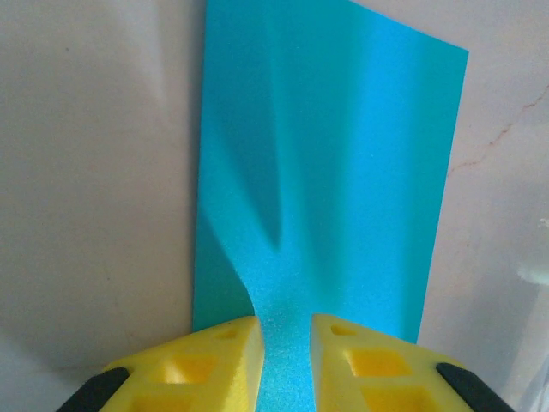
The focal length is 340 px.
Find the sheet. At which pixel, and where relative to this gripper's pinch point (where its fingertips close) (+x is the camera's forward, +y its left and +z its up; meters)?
[334, 172], offset (0.001, -0.015, 0.044)

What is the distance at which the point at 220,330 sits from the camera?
0.080 metres

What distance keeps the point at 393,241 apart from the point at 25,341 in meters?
0.104

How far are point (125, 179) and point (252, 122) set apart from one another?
30 millimetres

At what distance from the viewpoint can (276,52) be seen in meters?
0.076

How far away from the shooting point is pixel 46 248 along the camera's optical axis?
0.201 ft

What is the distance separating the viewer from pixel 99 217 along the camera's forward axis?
65 millimetres

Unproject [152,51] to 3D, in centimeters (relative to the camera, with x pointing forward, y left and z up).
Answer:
(6.4, 2.3, 2.9)

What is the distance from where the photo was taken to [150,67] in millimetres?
64

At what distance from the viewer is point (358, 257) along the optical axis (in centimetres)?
10.9

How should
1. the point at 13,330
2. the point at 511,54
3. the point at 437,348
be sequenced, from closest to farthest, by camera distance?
1. the point at 13,330
2. the point at 511,54
3. the point at 437,348

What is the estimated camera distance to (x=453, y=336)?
0.161 metres

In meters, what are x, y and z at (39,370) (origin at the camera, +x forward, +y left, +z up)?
(0.065, 0.046, -0.032)

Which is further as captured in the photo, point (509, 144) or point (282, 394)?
point (509, 144)

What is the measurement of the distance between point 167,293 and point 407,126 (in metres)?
0.086

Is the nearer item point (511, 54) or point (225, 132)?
point (225, 132)

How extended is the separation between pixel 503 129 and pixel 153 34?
0.473 ft

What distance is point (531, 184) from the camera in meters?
0.171
